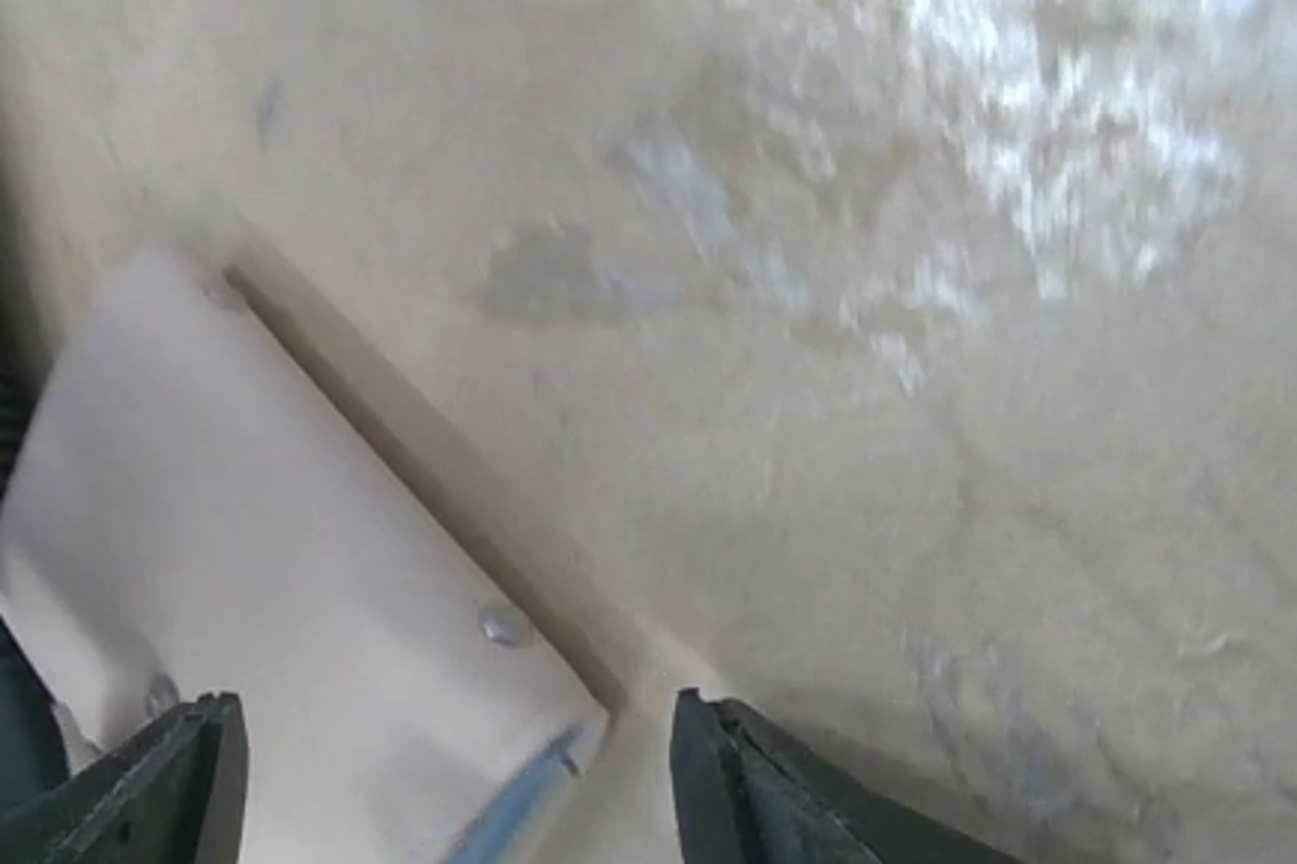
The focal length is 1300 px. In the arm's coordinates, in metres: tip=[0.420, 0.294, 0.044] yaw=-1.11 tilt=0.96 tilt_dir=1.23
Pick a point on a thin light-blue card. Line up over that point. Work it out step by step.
Thin light-blue card: at (488, 856)
Spot straight below the gripper: (569, 707)
Gap right in the image ≈ -0.014 m
Gap up in the image ≈ -0.023 m
Image right, in the arm's axes = (cos(yaw), sin(yaw)) = (cos(-1.11), sin(-1.11)) = (0.445, -0.896)
Image up, in the arm's axes = (-sin(yaw), cos(yaw)) = (0.896, 0.445)
Move = gap right × image right + gap up × image up = -0.014 × (0.445, -0.896) + (-0.023) × (0.896, 0.445) = (-0.027, 0.002) m
Goal = tip + move = (0.420, 0.294) + (-0.027, 0.002) = (0.393, 0.296) m
Distance to move = √((-0.027)² + 0.002²) = 0.027 m
Lined up already (within 0.02 m)? 0.027 ≥ 0.02, so no
